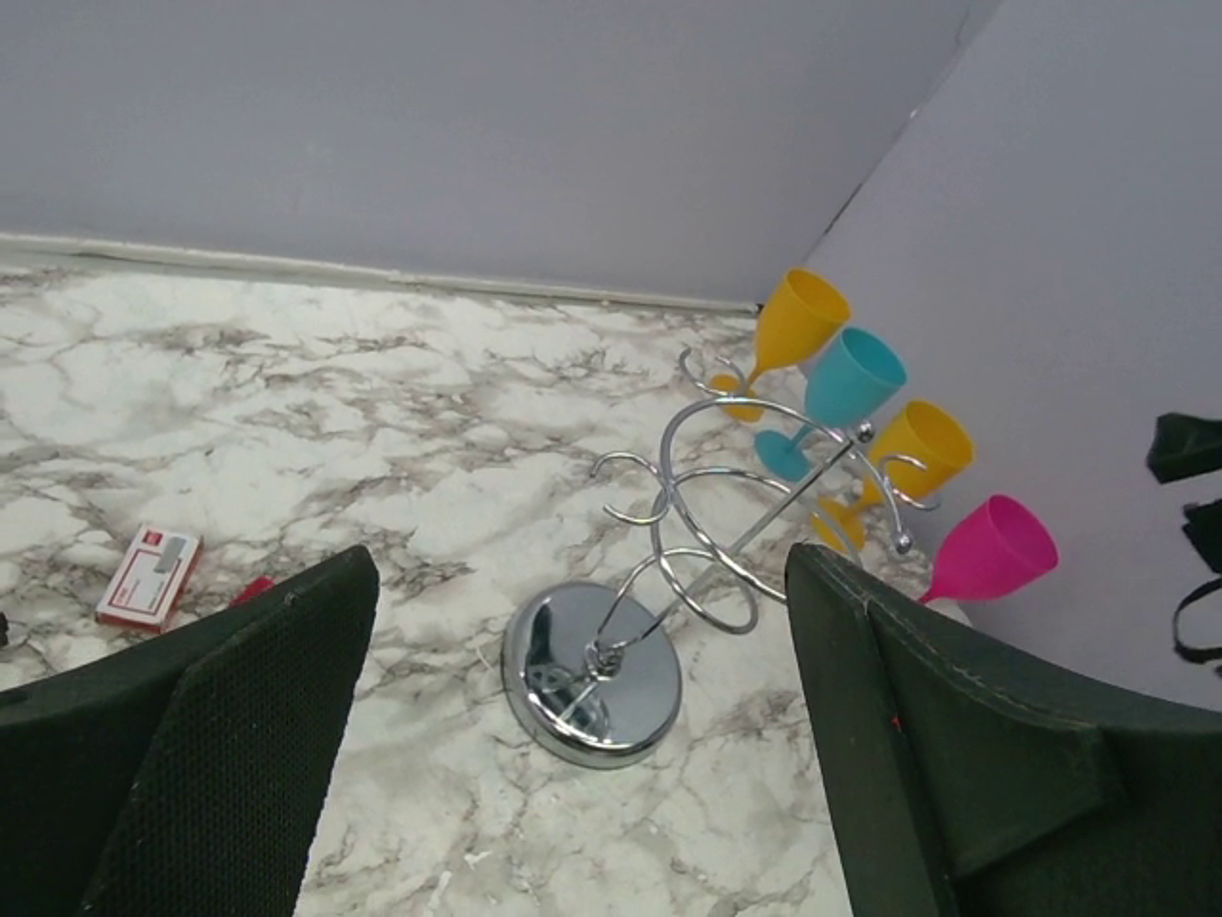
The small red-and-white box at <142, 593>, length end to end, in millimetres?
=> 67
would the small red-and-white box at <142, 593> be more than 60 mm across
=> nope
